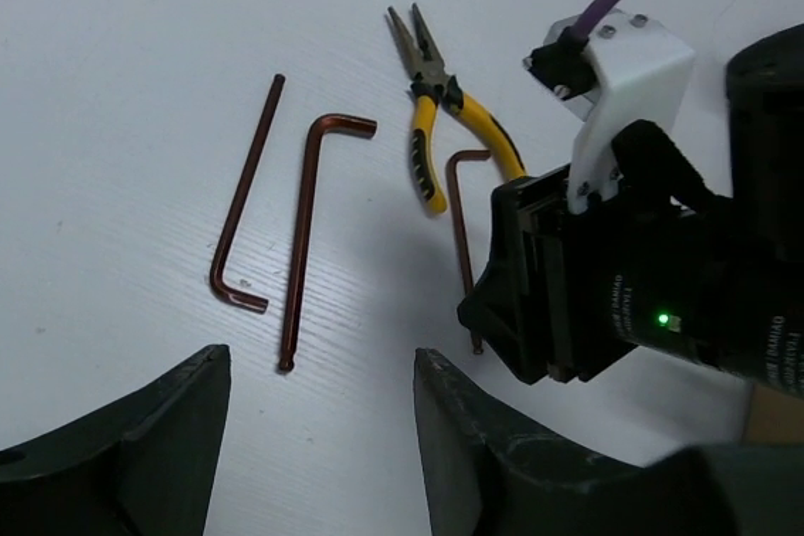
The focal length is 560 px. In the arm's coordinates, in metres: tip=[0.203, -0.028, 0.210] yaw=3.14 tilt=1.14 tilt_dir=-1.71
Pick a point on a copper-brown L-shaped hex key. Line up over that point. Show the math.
Copper-brown L-shaped hex key: pixel (352, 125)
Spot straight below the gripper: (245, 398)
Error right in the picture: about 0.063 m
Error up in the picture: about 0.182 m
Picture right, in the arm's axes = (cos(yaw), sin(yaw)) = (cos(3.14), sin(3.14)) = (-1.000, 0.002)
Picture up, in the arm's axes = (-sin(yaw), cos(yaw)) = (-0.002, -1.000)
Move = error right * picture right + error up * picture up = 0.063 * (-1.000, 0.002) + 0.182 * (-0.002, -1.000) = (-0.063, -0.182) m
New position = tip + move = (0.203, -0.028) + (-0.063, -0.182) = (0.140, -0.210) m
Length of the move = sqrt((-0.063)^2 + (-0.182)^2) = 0.193 m
Lined up already (within 0.02 m)? 0.193 >= 0.02, so no
